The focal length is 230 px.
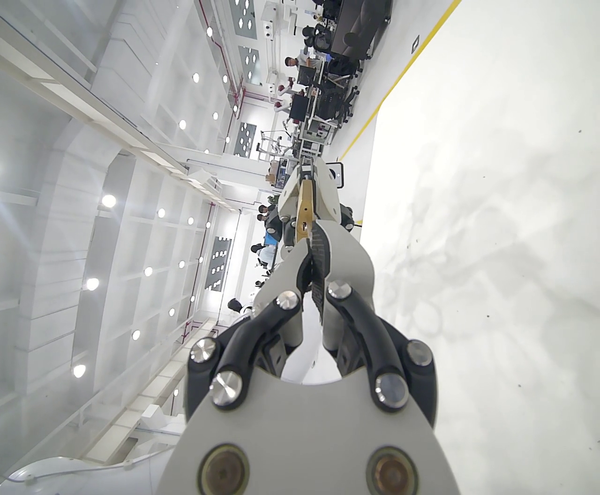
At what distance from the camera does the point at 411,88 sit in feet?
1.356

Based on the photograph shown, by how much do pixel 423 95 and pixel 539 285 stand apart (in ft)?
1.130

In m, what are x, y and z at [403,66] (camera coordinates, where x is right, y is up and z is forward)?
(0.993, 1.666, 2.163)

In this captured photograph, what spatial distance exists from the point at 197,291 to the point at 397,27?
6.565m

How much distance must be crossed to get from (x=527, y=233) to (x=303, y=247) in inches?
7.35

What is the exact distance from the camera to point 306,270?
111mm

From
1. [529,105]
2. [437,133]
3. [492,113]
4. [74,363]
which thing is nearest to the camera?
[529,105]

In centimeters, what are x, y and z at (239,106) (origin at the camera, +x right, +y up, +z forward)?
(-182.9, 364.8, 630.8)

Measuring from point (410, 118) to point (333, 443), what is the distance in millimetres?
479

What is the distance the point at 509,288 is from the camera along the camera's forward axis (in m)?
0.178

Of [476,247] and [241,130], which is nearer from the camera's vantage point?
[476,247]

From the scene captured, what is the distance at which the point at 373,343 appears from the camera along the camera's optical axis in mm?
67

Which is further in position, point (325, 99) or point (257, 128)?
point (257, 128)

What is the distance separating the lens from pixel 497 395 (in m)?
0.168

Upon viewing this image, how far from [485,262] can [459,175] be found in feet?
0.365

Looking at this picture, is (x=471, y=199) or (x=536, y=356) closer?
(x=536, y=356)

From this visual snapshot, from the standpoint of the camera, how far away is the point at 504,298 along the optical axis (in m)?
0.181

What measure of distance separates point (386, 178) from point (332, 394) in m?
0.459

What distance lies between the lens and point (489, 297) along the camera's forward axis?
196 millimetres

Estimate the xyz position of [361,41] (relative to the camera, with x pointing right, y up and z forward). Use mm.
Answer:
(848, 2837, 3182)

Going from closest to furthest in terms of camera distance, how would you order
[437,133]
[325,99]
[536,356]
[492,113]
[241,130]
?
1. [536,356]
2. [492,113]
3. [437,133]
4. [325,99]
5. [241,130]

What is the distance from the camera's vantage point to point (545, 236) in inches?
6.16

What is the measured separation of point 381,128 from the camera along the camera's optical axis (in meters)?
0.525
